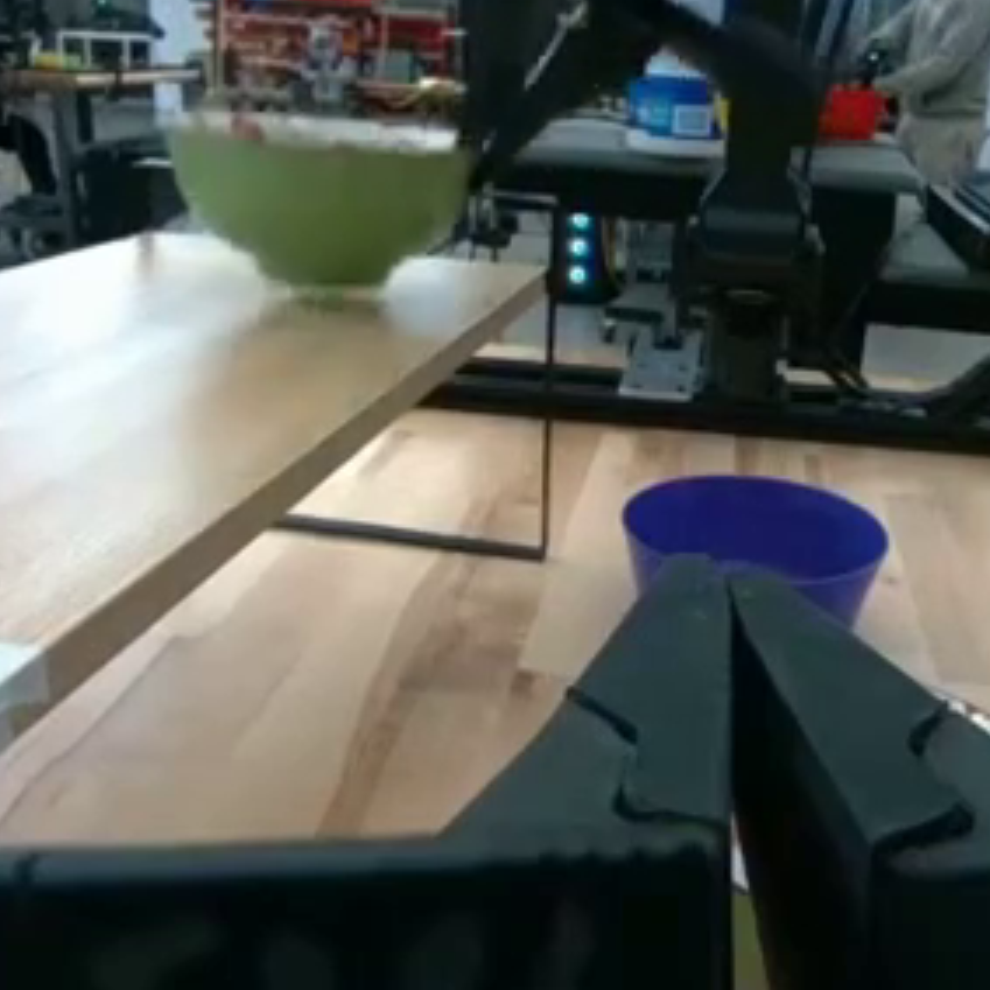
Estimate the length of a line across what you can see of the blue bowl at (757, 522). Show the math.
True span ≈ 12.0 cm
Edge pixels: (626, 519), (881, 564)
Span in pixels = √((881 − 626)² + (564 − 519)²) = 259 px
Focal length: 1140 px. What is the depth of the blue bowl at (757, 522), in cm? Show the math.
Depth = focal length × true span ÷ span in pixels = 1140 × 12.0 ÷ 259 = 52.8 cm
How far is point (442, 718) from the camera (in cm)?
43.3
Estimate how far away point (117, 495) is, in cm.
23.7
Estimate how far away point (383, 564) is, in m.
0.566
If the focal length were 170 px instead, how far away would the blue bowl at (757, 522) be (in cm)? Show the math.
Depth = focal length × true span ÷ span in pixels = 170 × 12.0 ÷ 259 = 7.9 cm
